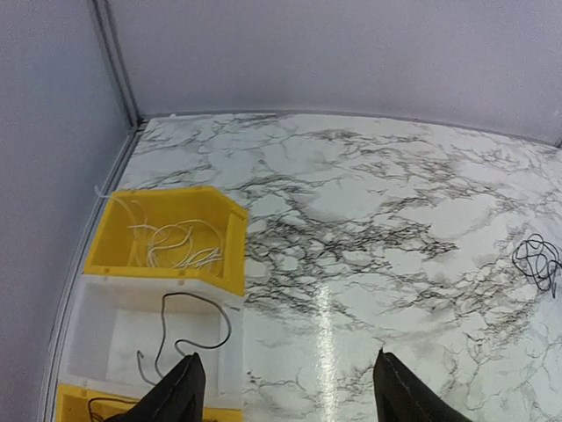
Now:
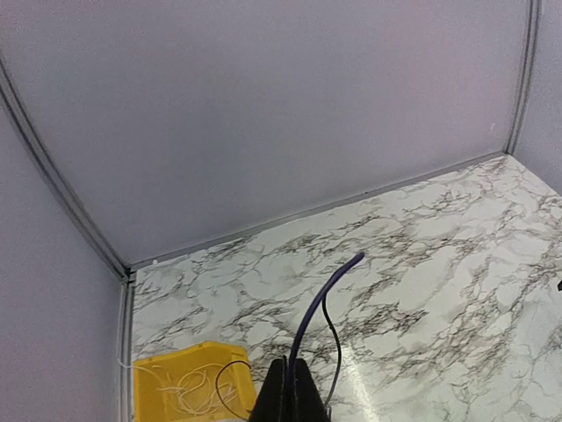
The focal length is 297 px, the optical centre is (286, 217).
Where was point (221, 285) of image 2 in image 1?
[239, 149]
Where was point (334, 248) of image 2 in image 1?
[373, 151]
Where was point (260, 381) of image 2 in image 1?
[252, 259]
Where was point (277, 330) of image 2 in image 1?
[290, 208]
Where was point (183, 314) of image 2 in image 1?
[186, 167]
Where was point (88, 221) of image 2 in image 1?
[116, 52]
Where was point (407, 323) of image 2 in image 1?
[434, 249]
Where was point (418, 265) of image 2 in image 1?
[457, 198]
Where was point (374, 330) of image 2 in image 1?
[398, 243]
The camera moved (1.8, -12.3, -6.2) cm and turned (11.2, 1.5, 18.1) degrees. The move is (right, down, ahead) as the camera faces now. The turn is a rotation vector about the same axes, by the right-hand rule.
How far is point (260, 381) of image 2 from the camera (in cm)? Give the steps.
In image 1: (252, 259)
Lens distortion: too large to triangulate
Estimated depth ≈ 41.9 cm
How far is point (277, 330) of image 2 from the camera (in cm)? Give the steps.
In image 1: (290, 208)
Lens distortion: too large to triangulate
Estimated depth ≈ 48.6 cm
